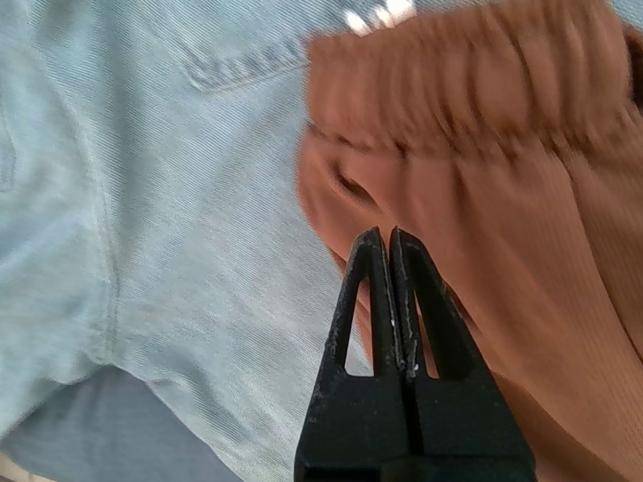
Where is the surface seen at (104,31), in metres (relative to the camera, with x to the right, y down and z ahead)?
(-0.113, -0.109, 0.232)

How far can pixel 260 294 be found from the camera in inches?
9.49

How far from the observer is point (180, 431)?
0.269m

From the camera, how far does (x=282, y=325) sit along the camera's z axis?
0.788 ft

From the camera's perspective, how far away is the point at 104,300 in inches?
10.44

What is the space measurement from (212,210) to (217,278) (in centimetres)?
3.9

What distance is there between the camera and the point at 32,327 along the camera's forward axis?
28.5cm

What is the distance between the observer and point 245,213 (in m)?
0.234

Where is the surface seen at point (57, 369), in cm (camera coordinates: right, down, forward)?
(-16.9, 8.3, 28.7)

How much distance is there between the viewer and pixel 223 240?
0.241 meters

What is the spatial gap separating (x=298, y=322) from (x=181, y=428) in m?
0.106

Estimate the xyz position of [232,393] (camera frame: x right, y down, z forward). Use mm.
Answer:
(-51, 89, 254)

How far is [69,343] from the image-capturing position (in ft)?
0.916

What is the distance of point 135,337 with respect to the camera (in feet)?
0.883

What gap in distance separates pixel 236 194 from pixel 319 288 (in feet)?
0.219

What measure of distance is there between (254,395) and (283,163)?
133 millimetres

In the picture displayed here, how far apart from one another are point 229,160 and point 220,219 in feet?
0.107

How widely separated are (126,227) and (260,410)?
0.129m
